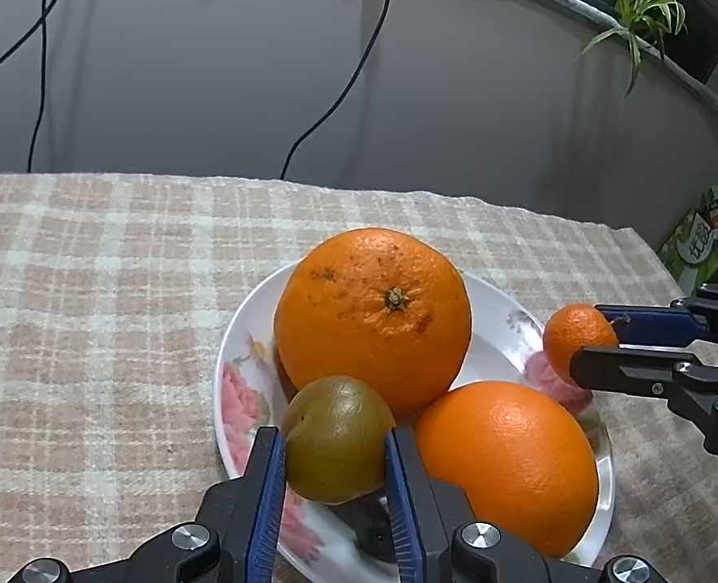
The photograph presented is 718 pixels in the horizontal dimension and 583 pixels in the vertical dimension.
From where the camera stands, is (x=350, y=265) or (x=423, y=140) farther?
(x=423, y=140)

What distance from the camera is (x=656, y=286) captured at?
0.43m

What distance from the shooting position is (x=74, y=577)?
65mm

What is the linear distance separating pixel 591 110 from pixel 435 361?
531 mm

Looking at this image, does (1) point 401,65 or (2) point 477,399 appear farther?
(1) point 401,65

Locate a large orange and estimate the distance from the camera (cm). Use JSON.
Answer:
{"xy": [373, 318], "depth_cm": 16.6}

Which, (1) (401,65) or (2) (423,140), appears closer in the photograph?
(1) (401,65)

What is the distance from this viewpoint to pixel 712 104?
1.922 ft

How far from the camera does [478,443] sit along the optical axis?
151 millimetres

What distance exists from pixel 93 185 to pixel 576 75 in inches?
20.36

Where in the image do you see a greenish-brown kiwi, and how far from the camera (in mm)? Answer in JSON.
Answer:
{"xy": [335, 440], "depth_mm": 116}

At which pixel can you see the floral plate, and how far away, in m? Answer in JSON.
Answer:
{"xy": [236, 373], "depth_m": 0.175}

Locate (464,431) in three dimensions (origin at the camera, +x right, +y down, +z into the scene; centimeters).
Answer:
(3.5, 4.5, 15.7)

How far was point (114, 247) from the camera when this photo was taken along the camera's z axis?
0.24 meters

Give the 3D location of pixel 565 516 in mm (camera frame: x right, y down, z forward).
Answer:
(65, 69, 135)

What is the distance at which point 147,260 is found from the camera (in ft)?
0.78

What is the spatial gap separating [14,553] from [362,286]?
15.6 centimetres

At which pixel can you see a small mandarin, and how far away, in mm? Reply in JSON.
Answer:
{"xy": [580, 337], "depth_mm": 198}

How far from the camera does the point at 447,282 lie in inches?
7.07

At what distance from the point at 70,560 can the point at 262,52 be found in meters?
0.41

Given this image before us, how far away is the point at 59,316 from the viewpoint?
0.20 metres
